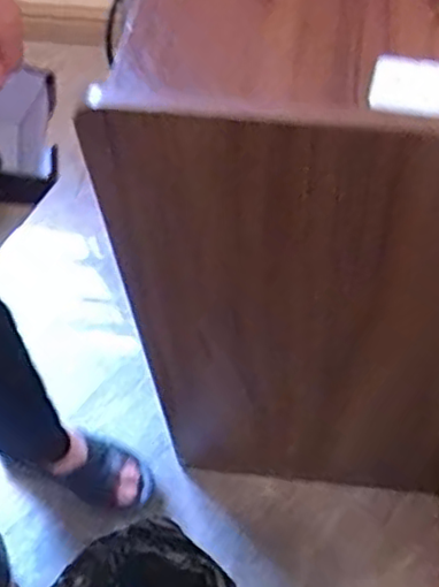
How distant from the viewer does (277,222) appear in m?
0.54

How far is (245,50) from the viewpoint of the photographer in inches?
21.34

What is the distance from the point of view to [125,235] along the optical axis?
0.57 meters

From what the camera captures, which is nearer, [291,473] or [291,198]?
[291,198]

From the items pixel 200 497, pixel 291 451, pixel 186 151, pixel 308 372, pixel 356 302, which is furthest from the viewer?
pixel 200 497

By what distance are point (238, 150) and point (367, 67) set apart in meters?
0.14

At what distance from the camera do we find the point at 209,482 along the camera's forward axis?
44.72 inches

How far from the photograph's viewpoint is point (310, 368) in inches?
31.64

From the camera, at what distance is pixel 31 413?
1.04 m

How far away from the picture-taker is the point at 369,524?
109.1 centimetres

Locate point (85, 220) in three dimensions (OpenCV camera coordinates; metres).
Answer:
(-0.267, -0.149, 1.430)

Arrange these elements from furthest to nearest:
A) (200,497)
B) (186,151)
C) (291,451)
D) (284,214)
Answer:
(200,497)
(291,451)
(284,214)
(186,151)

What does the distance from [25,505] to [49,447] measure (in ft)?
0.38

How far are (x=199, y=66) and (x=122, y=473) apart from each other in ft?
2.30

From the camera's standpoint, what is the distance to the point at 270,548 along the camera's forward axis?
43.91 inches

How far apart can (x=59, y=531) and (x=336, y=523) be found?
412 mm

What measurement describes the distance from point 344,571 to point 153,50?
84.7cm

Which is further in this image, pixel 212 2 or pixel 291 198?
pixel 212 2

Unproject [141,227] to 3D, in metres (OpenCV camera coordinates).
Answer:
(-0.060, -0.053, 0.555)

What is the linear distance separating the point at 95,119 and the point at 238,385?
42.2 centimetres

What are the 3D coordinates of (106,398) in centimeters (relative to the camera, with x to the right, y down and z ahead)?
(-18.1, 16.5, 118.8)

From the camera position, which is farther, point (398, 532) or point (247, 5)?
point (398, 532)

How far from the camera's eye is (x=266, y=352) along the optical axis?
739mm
